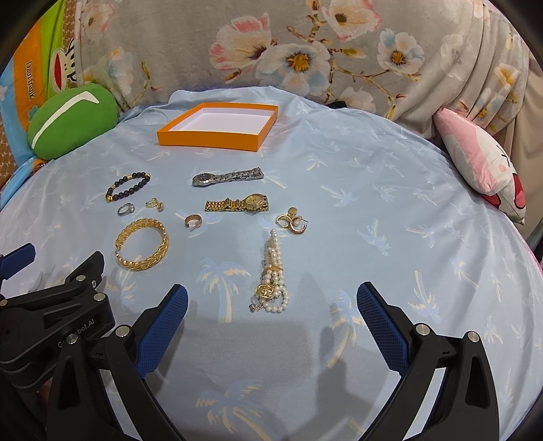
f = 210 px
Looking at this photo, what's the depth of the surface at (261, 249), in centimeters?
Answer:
18.1 centimeters
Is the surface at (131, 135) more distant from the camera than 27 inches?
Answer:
no
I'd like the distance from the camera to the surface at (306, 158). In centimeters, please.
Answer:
33.0 centimeters
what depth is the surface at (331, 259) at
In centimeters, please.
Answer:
17.8 centimeters
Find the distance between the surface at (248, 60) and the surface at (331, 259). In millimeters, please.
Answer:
589 millimeters
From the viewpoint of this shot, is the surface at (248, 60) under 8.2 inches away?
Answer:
no
